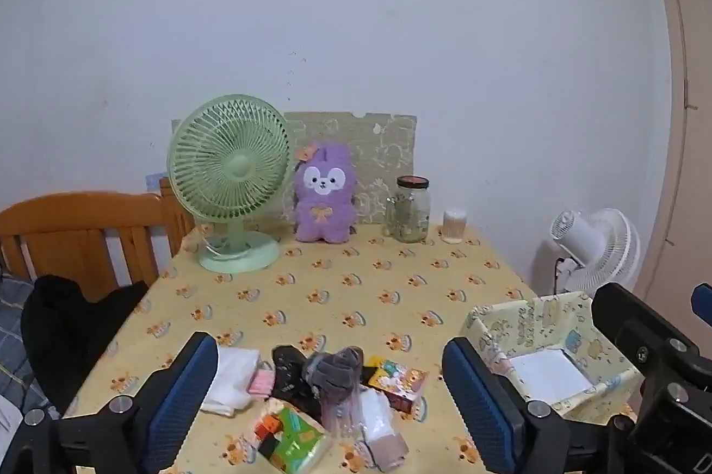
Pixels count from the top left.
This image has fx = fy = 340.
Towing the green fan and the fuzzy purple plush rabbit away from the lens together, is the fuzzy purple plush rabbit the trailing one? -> no
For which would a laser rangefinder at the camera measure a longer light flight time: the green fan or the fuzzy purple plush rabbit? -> the fuzzy purple plush rabbit
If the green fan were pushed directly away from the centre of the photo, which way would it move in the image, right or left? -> left
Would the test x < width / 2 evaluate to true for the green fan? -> yes
